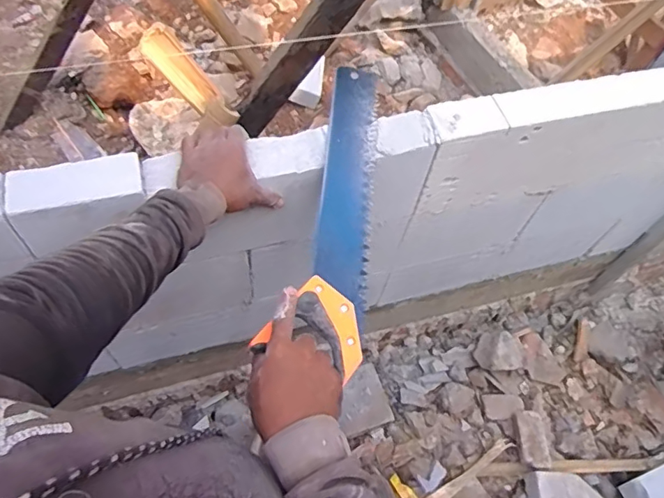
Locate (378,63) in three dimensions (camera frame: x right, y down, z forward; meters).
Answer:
(0.177, -0.707, 1.978)

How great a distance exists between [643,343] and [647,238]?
1.486 feet

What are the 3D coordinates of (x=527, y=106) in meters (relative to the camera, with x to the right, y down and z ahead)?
(0.314, -0.229, 0.830)

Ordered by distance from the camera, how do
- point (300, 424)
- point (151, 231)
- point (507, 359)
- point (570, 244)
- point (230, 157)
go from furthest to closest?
point (507, 359) → point (570, 244) → point (230, 157) → point (151, 231) → point (300, 424)

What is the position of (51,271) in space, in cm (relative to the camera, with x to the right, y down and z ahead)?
(-27.0, 2.2, 49.7)

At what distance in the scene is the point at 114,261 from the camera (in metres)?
0.54

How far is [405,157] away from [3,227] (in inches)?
22.06

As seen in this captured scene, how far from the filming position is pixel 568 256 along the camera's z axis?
1.40 meters

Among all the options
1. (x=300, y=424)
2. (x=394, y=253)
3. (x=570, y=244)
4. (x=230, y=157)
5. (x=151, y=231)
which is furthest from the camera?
(x=570, y=244)

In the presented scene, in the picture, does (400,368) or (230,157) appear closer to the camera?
(230,157)

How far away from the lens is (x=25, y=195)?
2.164 ft

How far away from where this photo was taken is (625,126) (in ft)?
2.95

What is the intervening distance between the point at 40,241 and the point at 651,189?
1.22 meters

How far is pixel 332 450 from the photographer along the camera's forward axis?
483mm

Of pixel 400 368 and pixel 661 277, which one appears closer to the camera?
pixel 400 368

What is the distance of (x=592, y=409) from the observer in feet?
5.26

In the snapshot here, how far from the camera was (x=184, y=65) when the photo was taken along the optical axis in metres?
0.91

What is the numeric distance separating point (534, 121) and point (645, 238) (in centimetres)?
84.4

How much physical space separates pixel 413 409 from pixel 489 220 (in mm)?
740

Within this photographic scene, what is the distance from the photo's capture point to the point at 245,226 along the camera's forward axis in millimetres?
816

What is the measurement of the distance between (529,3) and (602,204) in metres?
1.58

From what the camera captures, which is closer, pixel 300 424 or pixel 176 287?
pixel 300 424

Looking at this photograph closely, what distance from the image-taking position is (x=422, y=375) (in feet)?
5.22
